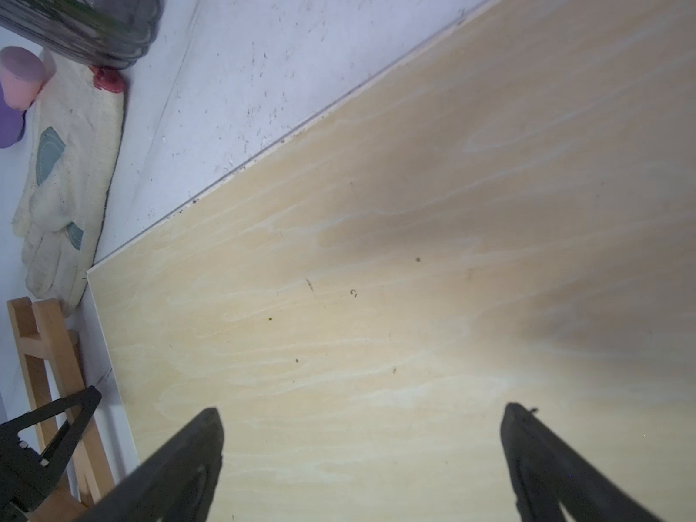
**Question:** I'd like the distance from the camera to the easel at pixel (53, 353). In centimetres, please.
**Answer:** Depth: 29cm.

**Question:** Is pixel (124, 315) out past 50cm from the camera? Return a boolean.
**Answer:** false

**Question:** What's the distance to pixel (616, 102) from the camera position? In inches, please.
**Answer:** Maybe 4in.

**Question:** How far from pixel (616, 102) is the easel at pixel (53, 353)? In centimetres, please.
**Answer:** They're about 45cm apart.

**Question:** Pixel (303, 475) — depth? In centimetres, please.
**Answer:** Roughly 20cm.

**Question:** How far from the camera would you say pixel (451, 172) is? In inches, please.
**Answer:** 5in or so.

